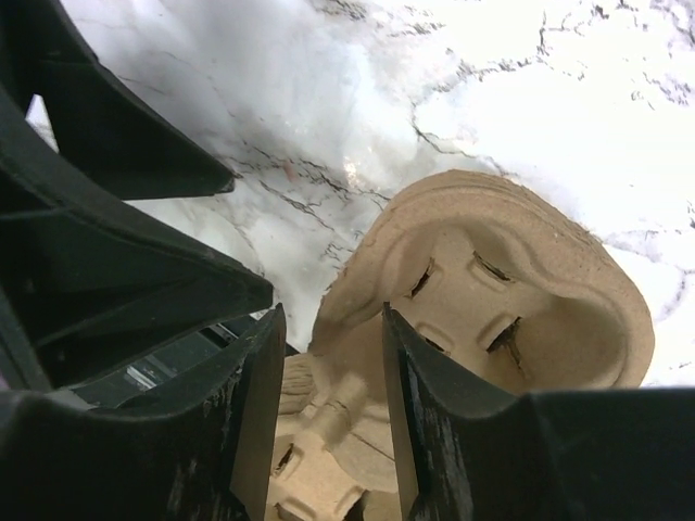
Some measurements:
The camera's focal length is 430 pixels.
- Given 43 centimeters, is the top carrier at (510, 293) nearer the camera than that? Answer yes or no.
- Yes.
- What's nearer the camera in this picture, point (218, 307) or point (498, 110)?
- Point (218, 307).
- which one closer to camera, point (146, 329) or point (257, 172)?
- Point (146, 329).
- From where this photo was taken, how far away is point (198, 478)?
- ~6.4 centimeters.
